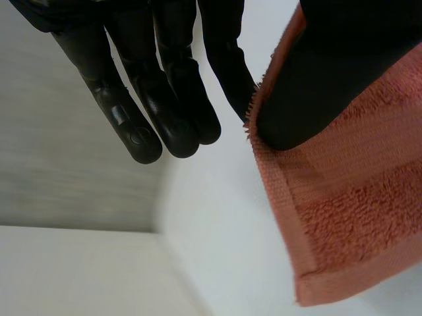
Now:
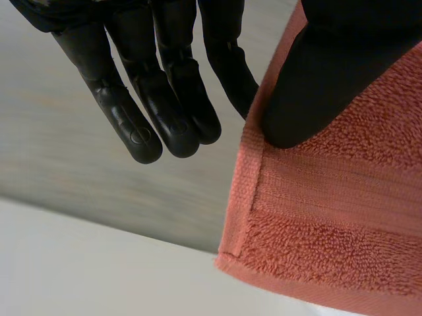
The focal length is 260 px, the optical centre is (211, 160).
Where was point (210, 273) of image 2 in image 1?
[61, 246]
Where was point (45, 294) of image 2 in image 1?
out of view
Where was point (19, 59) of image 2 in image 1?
out of view
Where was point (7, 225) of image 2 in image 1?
out of view
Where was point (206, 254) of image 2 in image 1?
[58, 230]
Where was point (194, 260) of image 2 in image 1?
[42, 237]
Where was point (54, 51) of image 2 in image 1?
out of view
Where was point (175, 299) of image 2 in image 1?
[13, 279]
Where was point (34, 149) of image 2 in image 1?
out of view
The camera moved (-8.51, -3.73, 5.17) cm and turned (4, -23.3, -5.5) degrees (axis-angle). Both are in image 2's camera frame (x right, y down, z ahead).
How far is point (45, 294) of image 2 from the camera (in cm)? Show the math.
Same point in image 1: out of view, so can't triangulate
Estimated depth: about 36.3 cm
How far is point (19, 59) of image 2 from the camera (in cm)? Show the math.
Same point in image 1: out of view, so can't triangulate
Estimated depth: about 39.7 cm
